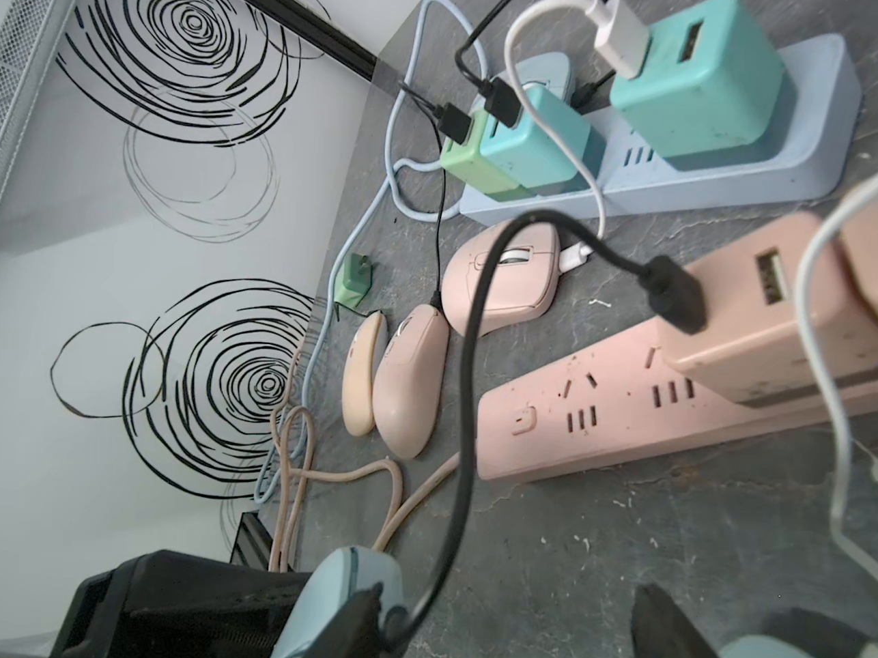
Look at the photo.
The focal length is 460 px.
### What's the lateral misalignment of the pink charger at (767, 310) relative to the jaws? Report lengths in m. Tell me briefly.
Looks like 0.054m to the right.

### What's the lateral misalignment of the pink power strip at (610, 416) relative to the jaws? Report lengths in m. Tell me briefly.
Looks like 0.039m to the right.

### Looking at the wrist feed, should the fingers be moved up or down to point at the pink charger at (767, 310)? Tell me briefly.
Up, in the image.

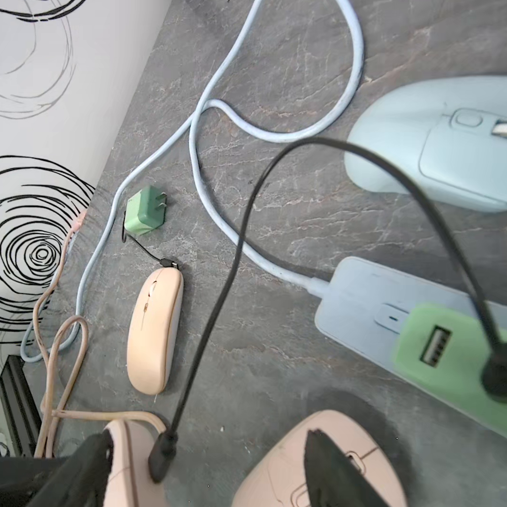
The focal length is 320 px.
### What's the lateral misalignment of the larger pale blue mouse at (467, 137) relative to the jaws? Report lengths in m. Tell me briefly.
Looks like 0.121m to the right.

### What's the lateral misalignment of the blue-grey power strip at (353, 297) relative to the jaws? Report lengths in m. Tell me briefly.
Looks like 0.077m to the right.

### Looking at the wrist feed, should the fingers be moved up or down to point at the light green USB adapter at (452, 352)? Tell me briefly.
Up, in the image.

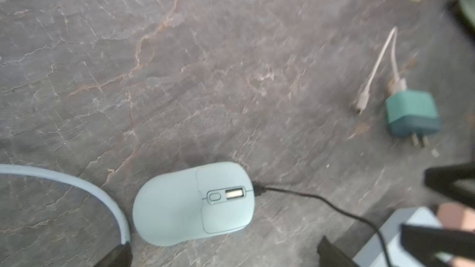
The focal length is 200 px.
### What's the lateral misalignment of the pale blue mouse at (187, 203) relative to the jaws? Report lengths in m. Tell me briefly.
Looks like 0.030m to the left.

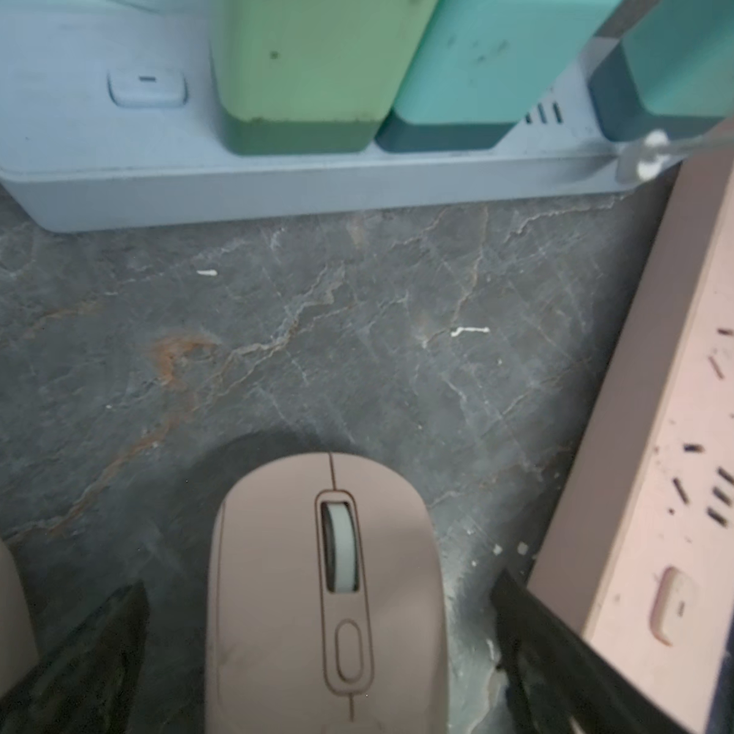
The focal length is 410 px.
### What's the lateral misalignment of the blue power strip relative to the jaws? Report lengths in m. Tell me briefly.
Looks like 0.003m to the left.

